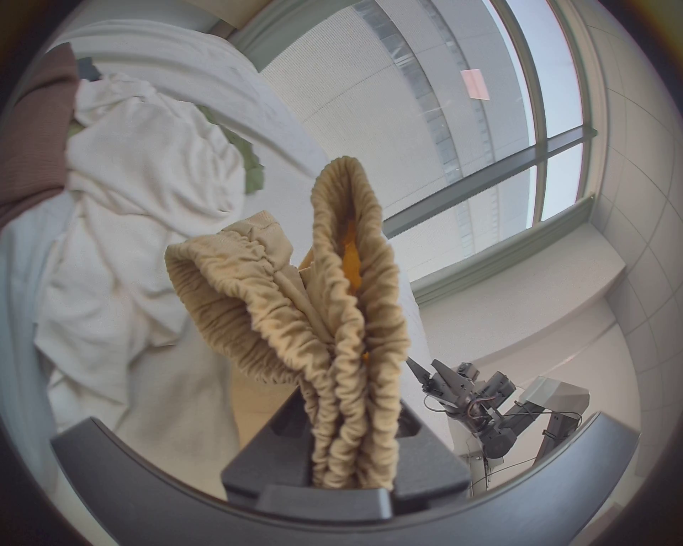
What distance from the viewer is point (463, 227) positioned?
4.592 ft

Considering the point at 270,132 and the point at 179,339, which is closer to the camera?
the point at 179,339

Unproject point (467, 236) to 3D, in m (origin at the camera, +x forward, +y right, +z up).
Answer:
(1.477, 1.163, 0.339)

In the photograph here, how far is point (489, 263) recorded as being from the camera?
1.579 metres

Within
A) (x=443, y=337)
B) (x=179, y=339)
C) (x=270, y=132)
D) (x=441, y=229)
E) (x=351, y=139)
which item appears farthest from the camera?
(x=443, y=337)

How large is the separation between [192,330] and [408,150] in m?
1.373

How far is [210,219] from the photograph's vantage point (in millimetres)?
141

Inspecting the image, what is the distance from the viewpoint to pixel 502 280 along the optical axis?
163.9 centimetres

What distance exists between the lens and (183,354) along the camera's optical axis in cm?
10.6

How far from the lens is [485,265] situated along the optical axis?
1.589 meters

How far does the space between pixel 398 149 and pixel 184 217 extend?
128.7 centimetres

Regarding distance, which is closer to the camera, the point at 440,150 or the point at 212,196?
the point at 212,196

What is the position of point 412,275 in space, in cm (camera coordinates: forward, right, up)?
(180.8, 72.6, -2.0)

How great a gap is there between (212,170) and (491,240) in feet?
7.034

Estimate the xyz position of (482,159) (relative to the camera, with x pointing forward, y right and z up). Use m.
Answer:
(1.047, 1.075, 0.876)

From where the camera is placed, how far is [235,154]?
17.7cm

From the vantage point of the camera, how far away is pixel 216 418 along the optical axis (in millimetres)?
102

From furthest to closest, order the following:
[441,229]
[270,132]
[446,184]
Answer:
[441,229]
[446,184]
[270,132]

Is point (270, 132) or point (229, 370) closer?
point (229, 370)

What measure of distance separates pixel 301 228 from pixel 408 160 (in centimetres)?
114.4

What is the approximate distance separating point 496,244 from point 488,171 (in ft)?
2.584

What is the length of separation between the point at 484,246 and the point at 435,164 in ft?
3.388

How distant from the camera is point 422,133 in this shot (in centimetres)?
94.5
